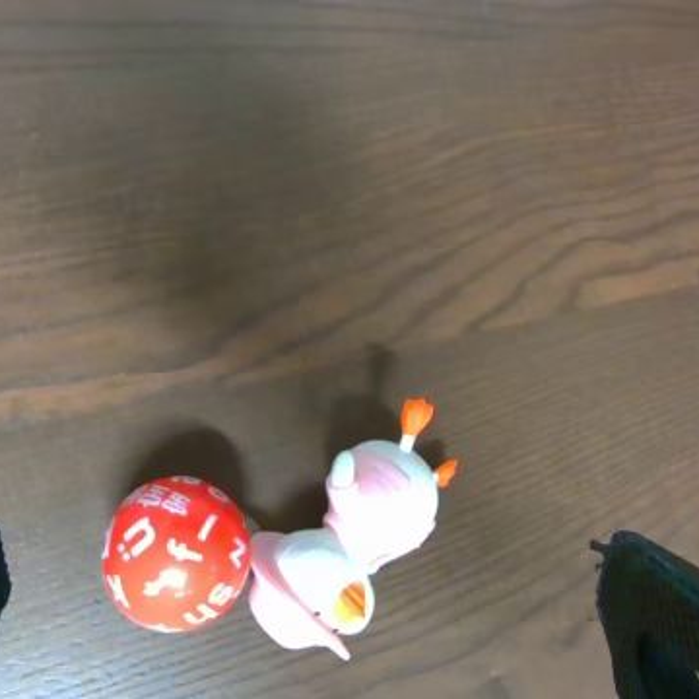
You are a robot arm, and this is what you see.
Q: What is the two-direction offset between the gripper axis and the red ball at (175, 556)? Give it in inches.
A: left 1.8 in, down 4.2 in
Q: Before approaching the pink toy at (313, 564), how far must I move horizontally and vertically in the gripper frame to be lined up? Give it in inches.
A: right 0.3 in, down 5.1 in
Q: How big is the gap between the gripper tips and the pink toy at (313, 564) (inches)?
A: 7.5 in
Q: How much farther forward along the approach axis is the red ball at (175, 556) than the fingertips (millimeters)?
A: 118 mm
